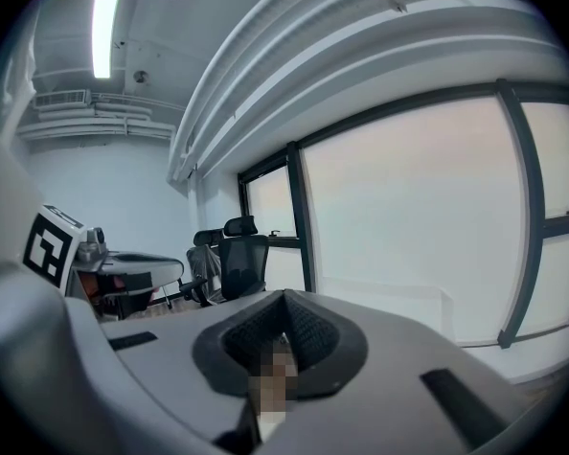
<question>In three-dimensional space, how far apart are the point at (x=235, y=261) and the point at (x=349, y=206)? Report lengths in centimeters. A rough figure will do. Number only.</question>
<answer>105</answer>
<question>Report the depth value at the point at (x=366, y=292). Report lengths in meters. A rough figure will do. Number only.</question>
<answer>0.99</answer>
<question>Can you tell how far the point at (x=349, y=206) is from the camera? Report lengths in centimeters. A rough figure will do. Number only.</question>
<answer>101</answer>
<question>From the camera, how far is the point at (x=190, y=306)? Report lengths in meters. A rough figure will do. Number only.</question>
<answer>1.92</answer>
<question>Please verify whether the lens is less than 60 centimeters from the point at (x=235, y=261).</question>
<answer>No.</answer>
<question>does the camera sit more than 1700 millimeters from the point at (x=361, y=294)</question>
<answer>No.</answer>
